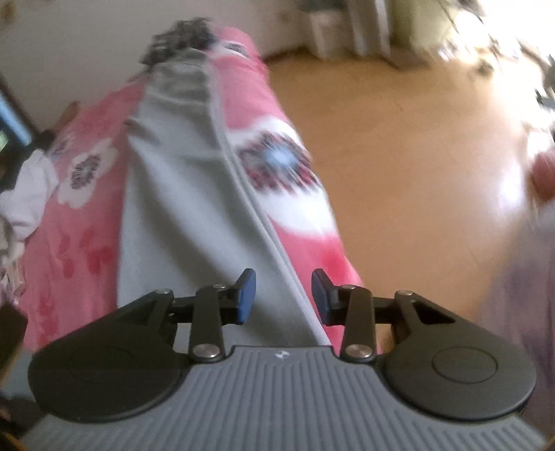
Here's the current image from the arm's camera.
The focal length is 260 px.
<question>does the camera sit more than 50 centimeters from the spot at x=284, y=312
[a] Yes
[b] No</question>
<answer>[b] No</answer>
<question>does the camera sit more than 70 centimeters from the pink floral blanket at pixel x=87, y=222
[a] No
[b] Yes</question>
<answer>[a] No</answer>
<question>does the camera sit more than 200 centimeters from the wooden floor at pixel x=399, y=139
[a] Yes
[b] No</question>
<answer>[b] No</answer>
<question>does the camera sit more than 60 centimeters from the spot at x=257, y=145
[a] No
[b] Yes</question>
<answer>[a] No</answer>
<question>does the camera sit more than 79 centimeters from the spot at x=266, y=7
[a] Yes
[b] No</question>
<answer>[a] Yes</answer>
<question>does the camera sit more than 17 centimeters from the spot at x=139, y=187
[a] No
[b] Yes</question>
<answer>[b] Yes</answer>
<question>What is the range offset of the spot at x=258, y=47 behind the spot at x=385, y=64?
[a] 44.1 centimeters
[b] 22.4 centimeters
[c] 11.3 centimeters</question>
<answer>[b] 22.4 centimeters</answer>
